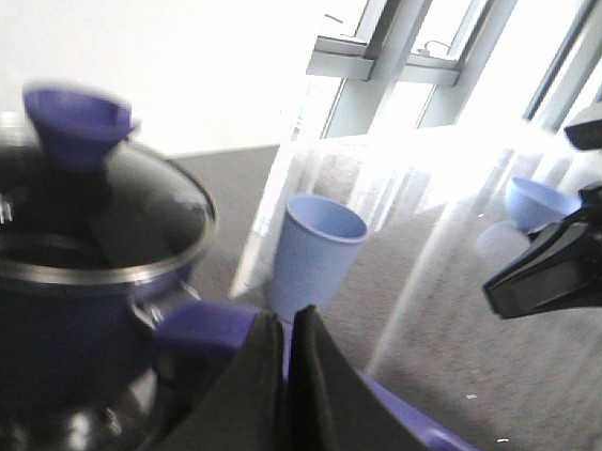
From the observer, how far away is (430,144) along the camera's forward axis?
127.7 centimetres

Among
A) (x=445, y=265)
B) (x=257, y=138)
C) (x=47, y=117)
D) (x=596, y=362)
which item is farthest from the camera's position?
(x=257, y=138)

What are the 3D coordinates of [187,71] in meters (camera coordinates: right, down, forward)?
(-0.145, -0.198, 0.665)

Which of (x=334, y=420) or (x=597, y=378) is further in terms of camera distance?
(x=597, y=378)

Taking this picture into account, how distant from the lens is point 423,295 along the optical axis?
63.7 cm

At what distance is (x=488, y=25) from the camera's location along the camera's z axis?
2301 mm

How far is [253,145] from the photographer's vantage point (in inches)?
34.37

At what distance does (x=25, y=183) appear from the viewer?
27.5 cm

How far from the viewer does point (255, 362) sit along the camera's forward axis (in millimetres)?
88

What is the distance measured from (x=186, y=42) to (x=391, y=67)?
1.158 metres

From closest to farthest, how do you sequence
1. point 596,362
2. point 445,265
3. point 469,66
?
point 596,362
point 445,265
point 469,66

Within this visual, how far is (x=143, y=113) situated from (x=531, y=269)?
49.0 cm

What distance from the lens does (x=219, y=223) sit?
618mm

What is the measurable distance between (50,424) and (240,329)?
131mm

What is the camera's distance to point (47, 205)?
10.48 inches

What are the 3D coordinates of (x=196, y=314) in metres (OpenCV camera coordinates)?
(-0.051, 0.043, 0.258)

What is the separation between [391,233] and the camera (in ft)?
2.488

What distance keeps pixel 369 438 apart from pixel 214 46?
26.61 inches

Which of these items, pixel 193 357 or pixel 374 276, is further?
pixel 374 276

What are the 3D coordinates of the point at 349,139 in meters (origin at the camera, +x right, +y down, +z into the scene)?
(0.100, -0.179, 1.089)

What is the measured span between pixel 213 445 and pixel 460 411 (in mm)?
463

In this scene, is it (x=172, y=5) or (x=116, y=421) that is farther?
(x=172, y=5)

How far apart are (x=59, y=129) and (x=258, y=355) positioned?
8.11 inches
